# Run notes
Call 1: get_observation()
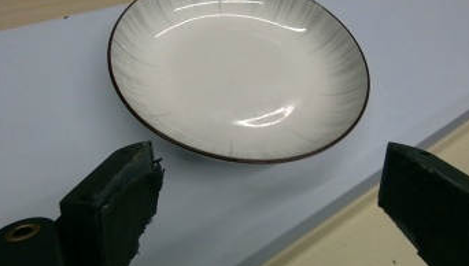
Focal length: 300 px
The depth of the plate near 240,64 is 251 mm.
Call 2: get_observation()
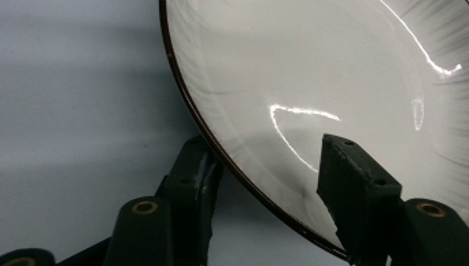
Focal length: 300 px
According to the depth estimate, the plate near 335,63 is 163 mm from the camera.
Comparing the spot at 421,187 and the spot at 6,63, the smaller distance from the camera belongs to the spot at 6,63.
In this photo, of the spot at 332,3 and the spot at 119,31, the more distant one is the spot at 332,3.
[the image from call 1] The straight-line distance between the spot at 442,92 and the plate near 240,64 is 191 mm.
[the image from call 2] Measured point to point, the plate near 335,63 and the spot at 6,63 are 148 mm apart.
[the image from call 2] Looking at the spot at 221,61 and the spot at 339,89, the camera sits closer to the spot at 221,61.
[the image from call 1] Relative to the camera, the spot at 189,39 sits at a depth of 251 mm.
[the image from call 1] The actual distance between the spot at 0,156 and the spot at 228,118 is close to 146 mm.
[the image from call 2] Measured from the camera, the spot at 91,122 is 111 mm away.
